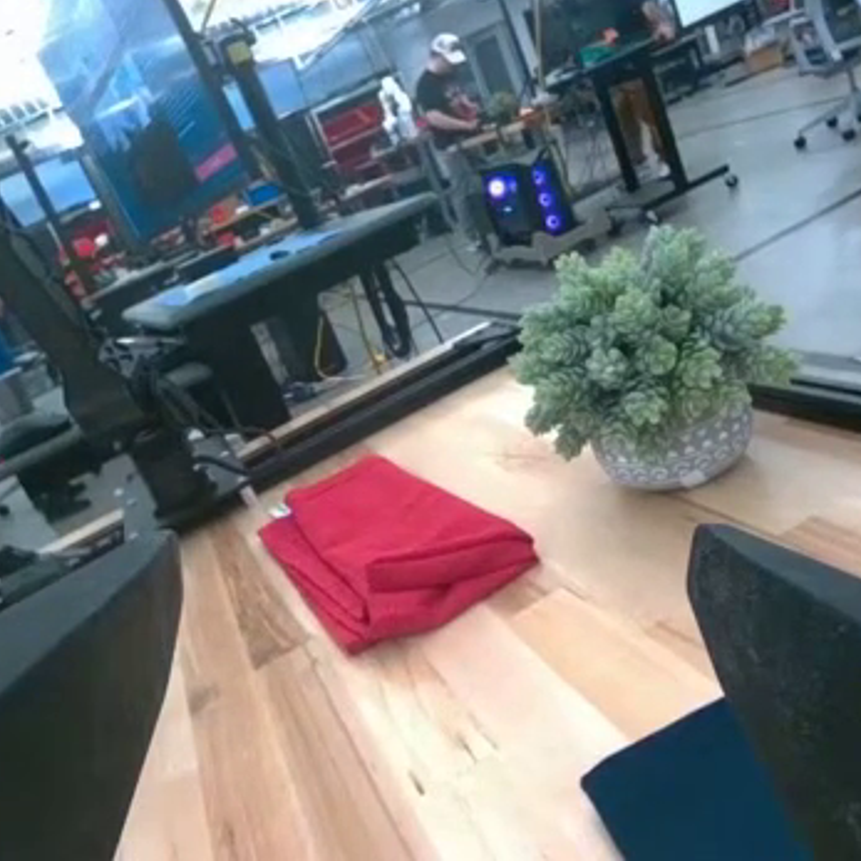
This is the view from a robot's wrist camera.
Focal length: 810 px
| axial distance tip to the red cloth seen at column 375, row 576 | 12.1 inches. |
